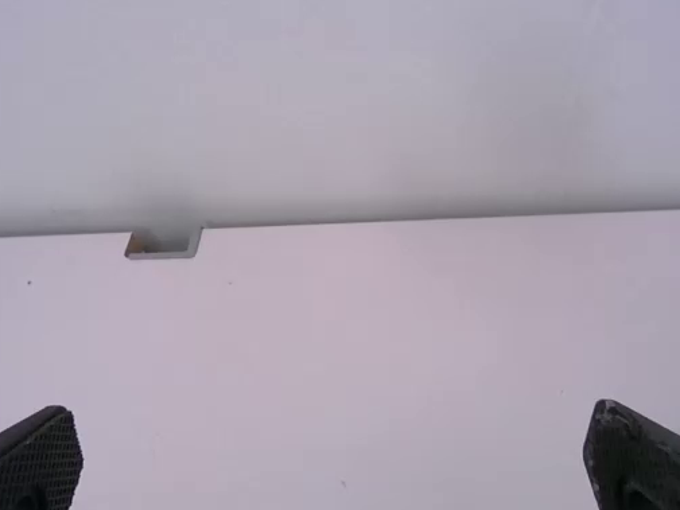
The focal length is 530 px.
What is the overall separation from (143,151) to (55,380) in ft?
0.613

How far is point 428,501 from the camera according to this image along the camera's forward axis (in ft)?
1.018

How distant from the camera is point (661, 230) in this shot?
0.414 metres

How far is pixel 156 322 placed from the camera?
407 millimetres

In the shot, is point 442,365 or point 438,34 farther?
point 442,365

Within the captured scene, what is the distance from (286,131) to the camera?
40.0 cm

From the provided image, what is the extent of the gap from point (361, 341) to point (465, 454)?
0.332 ft

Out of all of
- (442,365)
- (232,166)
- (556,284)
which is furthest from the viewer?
(232,166)

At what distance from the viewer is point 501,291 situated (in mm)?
394

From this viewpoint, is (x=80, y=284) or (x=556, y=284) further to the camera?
(x=80, y=284)

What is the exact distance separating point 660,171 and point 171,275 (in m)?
0.400

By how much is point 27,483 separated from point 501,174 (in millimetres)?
399

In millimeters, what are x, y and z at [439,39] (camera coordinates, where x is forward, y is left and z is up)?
(335, -64, 138)

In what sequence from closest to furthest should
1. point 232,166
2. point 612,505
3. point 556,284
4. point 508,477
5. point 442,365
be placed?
1. point 612,505
2. point 508,477
3. point 442,365
4. point 556,284
5. point 232,166

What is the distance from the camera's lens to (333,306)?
0.400 m

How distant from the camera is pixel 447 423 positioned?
33.7cm

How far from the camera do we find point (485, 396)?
0.346 m

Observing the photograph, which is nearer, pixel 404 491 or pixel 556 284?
pixel 404 491

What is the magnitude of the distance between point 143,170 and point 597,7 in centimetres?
35.1

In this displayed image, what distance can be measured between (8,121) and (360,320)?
1.034 ft

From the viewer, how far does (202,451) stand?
341 mm

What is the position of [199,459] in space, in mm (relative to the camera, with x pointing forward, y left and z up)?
(338, 90, -131)

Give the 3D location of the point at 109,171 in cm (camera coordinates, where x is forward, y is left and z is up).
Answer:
(44.0, 19.5, 7.1)
